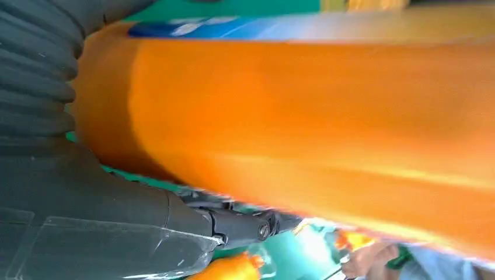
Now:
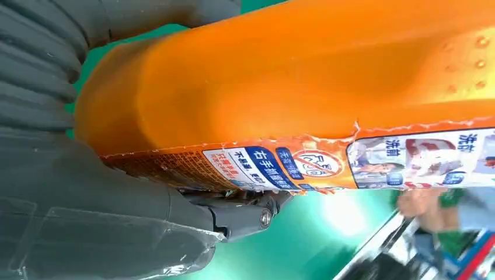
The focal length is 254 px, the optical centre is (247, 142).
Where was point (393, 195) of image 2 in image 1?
[338, 253]
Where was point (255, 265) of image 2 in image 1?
out of view
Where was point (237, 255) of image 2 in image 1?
out of view
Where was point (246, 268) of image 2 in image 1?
out of view
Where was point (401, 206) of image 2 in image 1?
[344, 265]
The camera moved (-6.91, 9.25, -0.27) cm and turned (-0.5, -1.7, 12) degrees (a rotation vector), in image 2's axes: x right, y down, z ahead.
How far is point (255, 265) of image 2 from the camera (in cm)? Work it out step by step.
Same point in image 1: out of view, so can't triangulate
Depth by eye ≈ 45.0 cm
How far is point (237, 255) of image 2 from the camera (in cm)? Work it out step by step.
Same point in image 1: out of view, so can't triangulate
Depth by eye ≈ 40.8 cm
